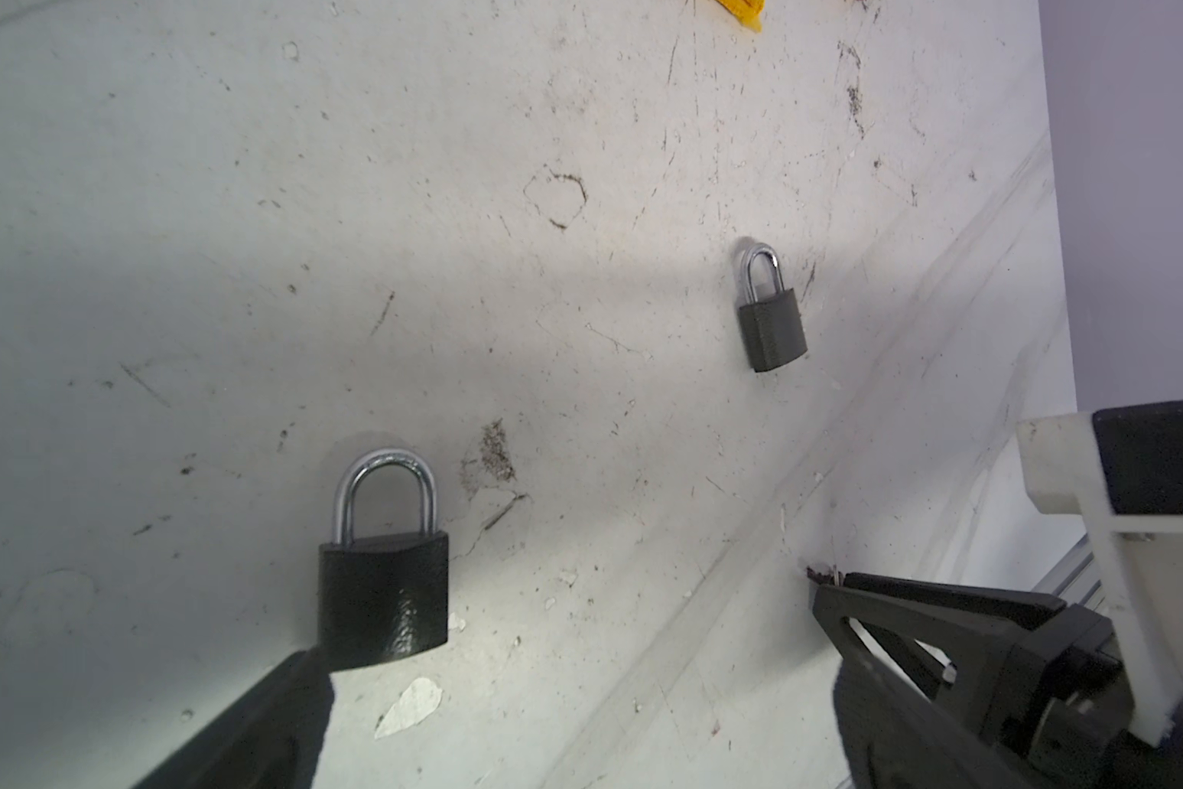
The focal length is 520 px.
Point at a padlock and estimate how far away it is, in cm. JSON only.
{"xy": [384, 577], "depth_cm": 13.2}
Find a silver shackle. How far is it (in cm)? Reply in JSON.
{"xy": [389, 456], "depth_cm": 14.0}
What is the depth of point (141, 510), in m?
0.116
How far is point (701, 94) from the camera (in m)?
0.222
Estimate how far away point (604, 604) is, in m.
0.183
